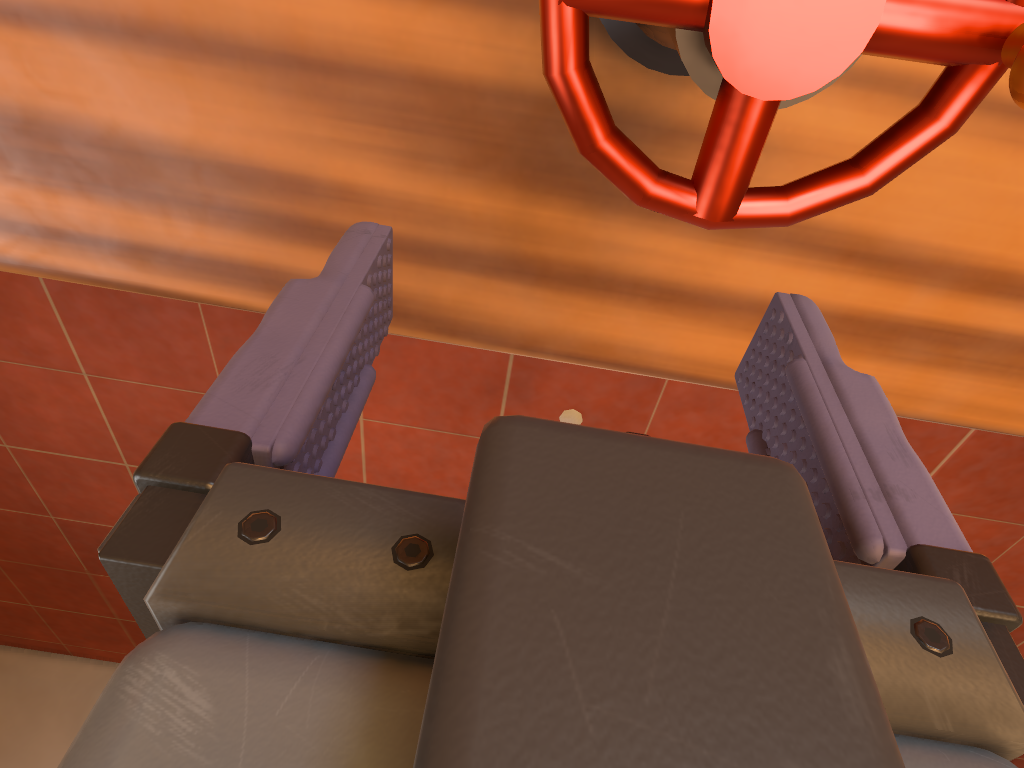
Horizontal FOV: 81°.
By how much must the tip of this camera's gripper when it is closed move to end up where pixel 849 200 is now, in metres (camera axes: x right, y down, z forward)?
(0.075, -0.029, 0.005)

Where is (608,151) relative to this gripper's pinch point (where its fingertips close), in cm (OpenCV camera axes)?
(0.9, -4.1, 0.2)

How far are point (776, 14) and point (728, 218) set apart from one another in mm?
50

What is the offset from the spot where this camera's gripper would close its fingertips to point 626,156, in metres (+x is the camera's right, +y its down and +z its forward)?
(0.014, -0.040, 0.003)

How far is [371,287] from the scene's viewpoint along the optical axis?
13.5cm

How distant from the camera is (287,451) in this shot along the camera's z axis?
0.303 feet

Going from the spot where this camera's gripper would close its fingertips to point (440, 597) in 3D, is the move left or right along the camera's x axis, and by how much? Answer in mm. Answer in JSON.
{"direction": "left", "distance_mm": 24}

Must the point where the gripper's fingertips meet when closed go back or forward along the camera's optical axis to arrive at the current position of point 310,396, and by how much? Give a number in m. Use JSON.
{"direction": "back", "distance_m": 0.056}

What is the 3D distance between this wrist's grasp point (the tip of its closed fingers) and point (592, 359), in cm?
22.4

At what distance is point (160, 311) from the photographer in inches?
54.39

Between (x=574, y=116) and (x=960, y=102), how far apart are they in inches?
3.60

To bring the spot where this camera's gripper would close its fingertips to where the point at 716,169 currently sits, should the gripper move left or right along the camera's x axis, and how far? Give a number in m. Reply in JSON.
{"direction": "right", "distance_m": 0.038}

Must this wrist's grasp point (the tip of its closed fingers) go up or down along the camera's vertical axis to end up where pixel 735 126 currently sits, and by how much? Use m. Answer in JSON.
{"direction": "up", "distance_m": 0.044}

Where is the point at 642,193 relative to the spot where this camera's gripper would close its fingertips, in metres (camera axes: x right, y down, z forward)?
(0.020, -0.032, 0.008)

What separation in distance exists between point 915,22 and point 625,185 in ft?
0.232

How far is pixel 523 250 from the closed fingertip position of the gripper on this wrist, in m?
0.183

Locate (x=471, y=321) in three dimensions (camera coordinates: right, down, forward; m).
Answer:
(-0.025, -0.038, 0.366)

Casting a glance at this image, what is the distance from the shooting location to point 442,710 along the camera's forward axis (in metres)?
0.037

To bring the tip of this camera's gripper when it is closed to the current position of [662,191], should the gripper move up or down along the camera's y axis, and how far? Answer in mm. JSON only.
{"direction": "up", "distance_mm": 32}

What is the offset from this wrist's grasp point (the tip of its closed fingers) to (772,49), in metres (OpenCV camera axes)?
(0.042, -0.054, -0.023)
